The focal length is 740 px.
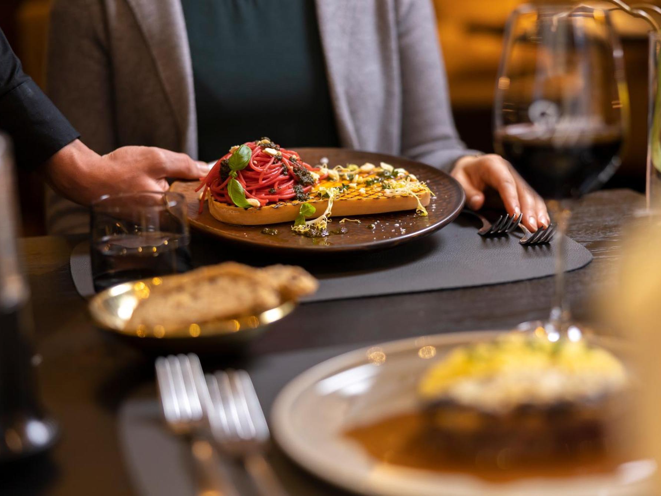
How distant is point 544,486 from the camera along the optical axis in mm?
550

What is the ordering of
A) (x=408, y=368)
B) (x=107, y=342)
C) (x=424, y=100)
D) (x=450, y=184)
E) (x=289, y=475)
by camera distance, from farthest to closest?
(x=424, y=100), (x=450, y=184), (x=107, y=342), (x=408, y=368), (x=289, y=475)

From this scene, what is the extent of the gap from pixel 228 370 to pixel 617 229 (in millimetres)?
951

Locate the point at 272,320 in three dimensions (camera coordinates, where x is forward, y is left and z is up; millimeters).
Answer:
(785, 62, -78)

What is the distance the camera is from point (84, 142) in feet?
6.97

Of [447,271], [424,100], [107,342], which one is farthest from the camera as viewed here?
[424,100]

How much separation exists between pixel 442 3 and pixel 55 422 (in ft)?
14.5

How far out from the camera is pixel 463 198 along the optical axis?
1.43 meters

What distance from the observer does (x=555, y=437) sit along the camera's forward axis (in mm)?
588

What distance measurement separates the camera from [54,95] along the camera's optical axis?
6.97ft

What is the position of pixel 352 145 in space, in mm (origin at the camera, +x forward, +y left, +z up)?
(2221, -68, 311)

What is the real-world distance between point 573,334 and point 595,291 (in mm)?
235

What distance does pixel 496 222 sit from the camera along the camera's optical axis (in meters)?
1.43

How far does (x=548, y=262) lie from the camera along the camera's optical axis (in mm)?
1229

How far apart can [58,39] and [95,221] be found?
130 cm

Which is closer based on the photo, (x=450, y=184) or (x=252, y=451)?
(x=252, y=451)

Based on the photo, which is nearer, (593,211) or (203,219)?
(203,219)

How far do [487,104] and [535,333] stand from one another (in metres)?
4.03

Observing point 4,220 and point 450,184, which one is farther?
point 450,184

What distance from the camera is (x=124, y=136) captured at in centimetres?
222

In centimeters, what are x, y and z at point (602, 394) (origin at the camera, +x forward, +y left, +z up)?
(60, -22, -12)

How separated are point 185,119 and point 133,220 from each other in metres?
1.05

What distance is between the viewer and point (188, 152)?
2.06 metres
